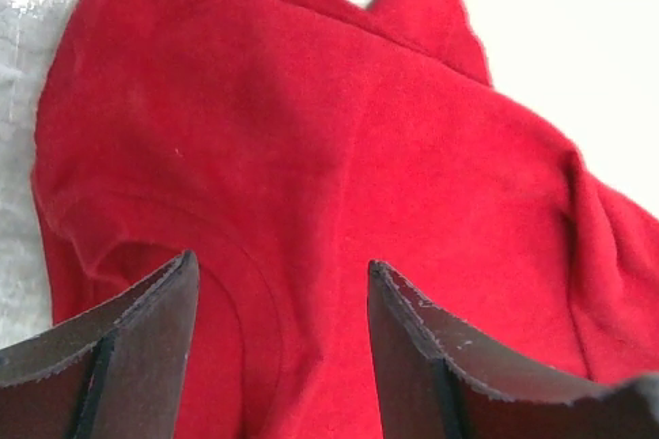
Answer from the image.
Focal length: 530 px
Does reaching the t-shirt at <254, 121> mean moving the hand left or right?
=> Left
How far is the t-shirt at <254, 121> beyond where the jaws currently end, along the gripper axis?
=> 8.6 centimeters
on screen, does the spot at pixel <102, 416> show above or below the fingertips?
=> Below
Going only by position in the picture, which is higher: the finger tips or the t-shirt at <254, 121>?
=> The t-shirt at <254, 121>
